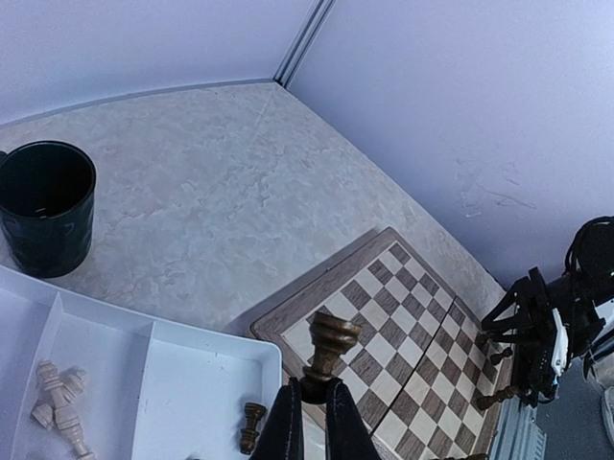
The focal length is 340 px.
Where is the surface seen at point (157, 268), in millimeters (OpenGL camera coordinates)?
(-142, -36, -299)

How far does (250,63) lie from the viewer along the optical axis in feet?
2.167

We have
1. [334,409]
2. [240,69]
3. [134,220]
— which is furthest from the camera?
[240,69]

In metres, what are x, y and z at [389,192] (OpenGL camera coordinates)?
(0.151, 0.071, -0.618)

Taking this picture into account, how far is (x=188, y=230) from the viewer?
34.5 cm

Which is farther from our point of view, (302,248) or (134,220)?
(302,248)

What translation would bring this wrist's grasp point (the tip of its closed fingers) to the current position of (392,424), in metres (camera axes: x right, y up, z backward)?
(0.077, -0.129, -0.179)

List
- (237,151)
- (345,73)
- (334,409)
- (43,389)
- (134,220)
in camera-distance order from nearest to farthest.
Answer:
(334,409), (43,389), (134,220), (237,151), (345,73)

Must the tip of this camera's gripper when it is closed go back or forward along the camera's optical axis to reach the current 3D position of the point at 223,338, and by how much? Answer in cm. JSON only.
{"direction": "forward", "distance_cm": 15.8}

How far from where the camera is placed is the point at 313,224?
448 millimetres

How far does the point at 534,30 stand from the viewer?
1.483 feet

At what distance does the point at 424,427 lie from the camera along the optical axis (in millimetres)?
284

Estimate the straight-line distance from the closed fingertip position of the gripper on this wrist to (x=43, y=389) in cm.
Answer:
20.4

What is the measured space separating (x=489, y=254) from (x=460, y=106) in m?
0.325

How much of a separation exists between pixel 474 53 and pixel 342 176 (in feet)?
1.194

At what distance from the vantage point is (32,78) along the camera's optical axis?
30.5cm

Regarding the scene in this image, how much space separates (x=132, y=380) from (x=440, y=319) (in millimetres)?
358

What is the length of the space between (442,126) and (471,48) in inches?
6.84

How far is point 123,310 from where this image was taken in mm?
221

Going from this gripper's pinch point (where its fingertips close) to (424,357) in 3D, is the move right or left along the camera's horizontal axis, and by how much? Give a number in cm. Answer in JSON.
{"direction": "right", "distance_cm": 13.0}

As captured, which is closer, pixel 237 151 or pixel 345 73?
pixel 237 151

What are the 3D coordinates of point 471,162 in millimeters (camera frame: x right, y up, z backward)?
(334, 139, -630)

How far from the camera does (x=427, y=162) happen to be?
683 mm

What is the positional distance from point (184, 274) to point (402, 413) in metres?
0.249

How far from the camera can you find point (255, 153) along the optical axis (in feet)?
1.619

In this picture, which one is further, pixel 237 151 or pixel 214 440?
pixel 237 151

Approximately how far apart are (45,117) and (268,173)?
1.074ft
